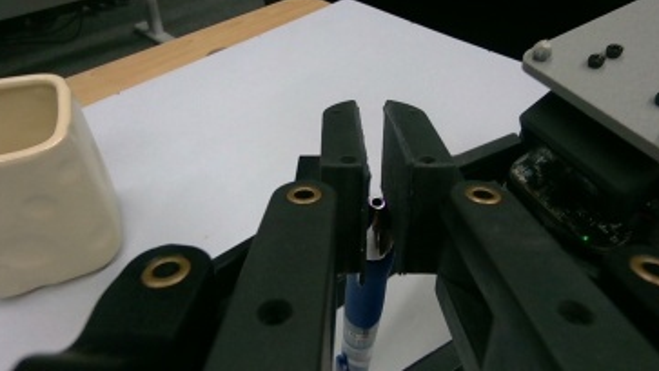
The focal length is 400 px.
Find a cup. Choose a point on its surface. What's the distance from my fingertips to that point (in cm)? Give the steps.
Where the fingertips would meet: pixel (360, 136), depth ≈ 10.8 cm
Cup: pixel (20, 180), depth ≈ 19.5 cm
Forward = object depth − fingertip depth = 19.5 − 10.8 = 8.7 cm
Right of the fingertips ≈ -16.6 cm
Down from the fingertips ≈ 1.8 cm
Straight-line distance = √(forward² + right² + down²) = √(8.7² + (-16.6)² + 1.8²) = 18.8 cm
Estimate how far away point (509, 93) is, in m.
0.470
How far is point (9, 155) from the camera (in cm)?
18.9
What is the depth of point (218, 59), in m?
0.486
